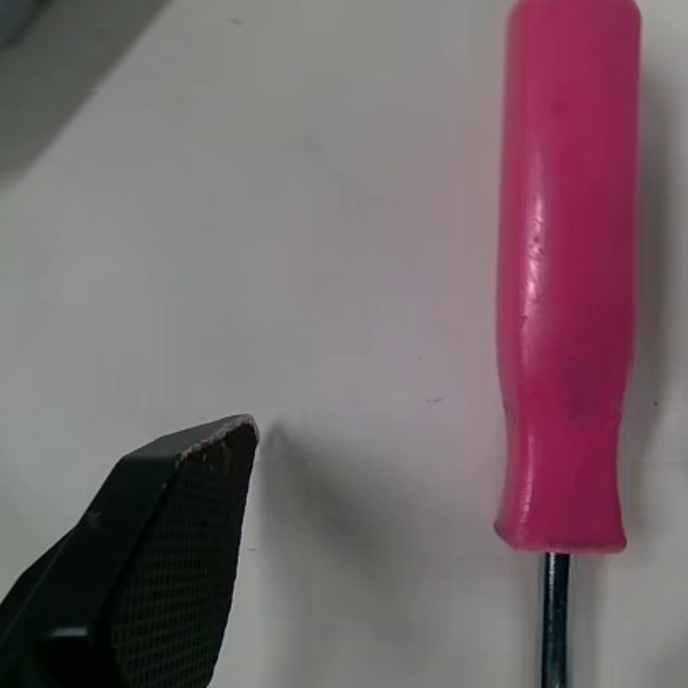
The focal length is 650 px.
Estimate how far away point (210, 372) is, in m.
0.108
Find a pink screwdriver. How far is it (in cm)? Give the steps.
Position in the image: (571, 124)
Edge pixels: (501, 380), (625, 383)
Span in the image = sqrt((625 - 501)**2 + (383 - 380)**2) = 124 px
Actual span ~ 1.8 cm
Depth = focal length * actual span / span in the image = 650 * 1.8 / 124 = 9.4 cm
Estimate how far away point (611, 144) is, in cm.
9.4
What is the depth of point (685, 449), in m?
0.107
